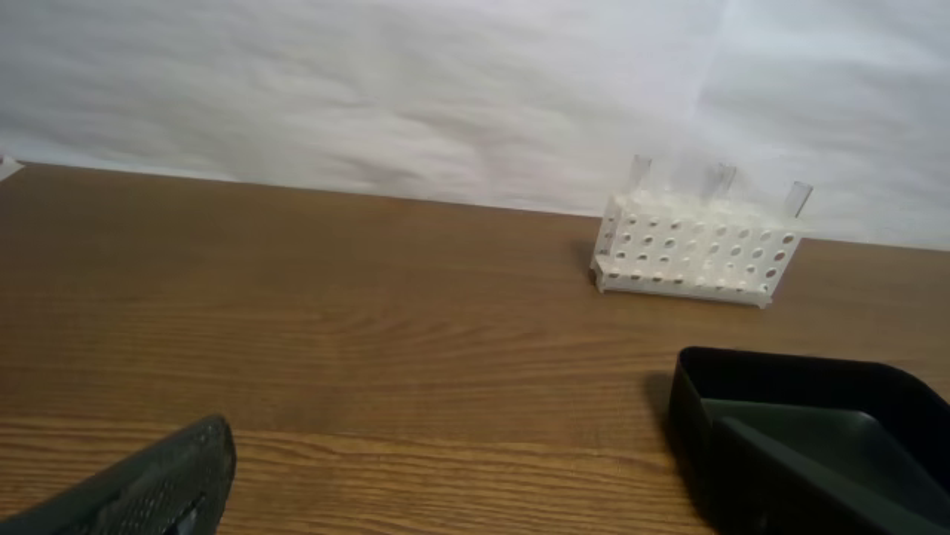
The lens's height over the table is two hundred fifty-two millimetres.
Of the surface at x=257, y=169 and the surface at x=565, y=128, the surface at x=257, y=169 is lower.
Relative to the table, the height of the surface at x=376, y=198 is zero millimetres.
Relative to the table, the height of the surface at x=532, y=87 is one hundred fifty-four millimetres.
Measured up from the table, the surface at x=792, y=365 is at forty-one millimetres.
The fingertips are one hundred seventy-two millimetres off the table.
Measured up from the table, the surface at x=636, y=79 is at one hundred seventy-six millimetres.
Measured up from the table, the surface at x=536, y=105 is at one hundred thirty-four millimetres.
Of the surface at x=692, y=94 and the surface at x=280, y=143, the surface at x=692, y=94 is higher.
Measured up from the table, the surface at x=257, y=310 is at zero millimetres.
